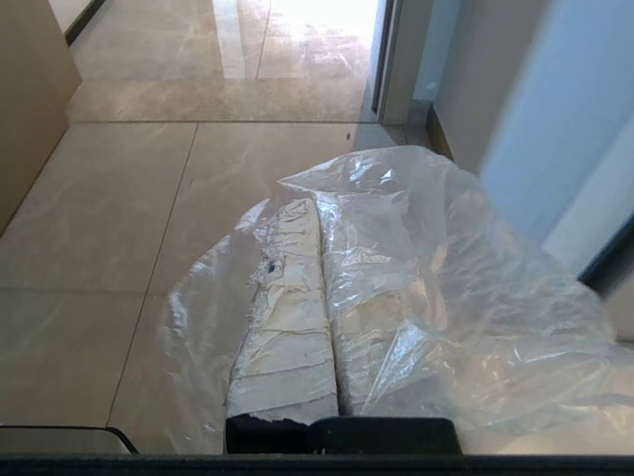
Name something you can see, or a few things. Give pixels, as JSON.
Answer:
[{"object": "trash bag", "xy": [450, 277]}]

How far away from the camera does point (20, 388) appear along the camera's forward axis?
2.423 feet

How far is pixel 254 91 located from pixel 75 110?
579mm

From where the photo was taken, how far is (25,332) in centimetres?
80.9

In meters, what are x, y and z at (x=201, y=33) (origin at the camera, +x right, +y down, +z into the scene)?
(-0.460, -0.809, 1.651)

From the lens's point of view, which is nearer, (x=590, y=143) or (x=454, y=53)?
(x=590, y=143)

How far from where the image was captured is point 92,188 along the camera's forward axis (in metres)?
1.078

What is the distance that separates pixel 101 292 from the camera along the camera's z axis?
0.875m

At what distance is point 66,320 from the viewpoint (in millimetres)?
830

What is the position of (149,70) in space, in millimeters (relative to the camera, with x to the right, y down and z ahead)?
(-599, -596, 1467)

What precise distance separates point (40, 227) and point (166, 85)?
66.3cm

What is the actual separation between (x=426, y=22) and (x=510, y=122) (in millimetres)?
413

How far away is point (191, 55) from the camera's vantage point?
1540mm

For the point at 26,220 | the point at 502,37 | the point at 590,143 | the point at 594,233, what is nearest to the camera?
the point at 590,143

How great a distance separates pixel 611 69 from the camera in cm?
56.1

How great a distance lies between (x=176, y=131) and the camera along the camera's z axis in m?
1.242

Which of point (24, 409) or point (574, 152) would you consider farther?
point (24, 409)

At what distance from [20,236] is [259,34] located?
1.157 m
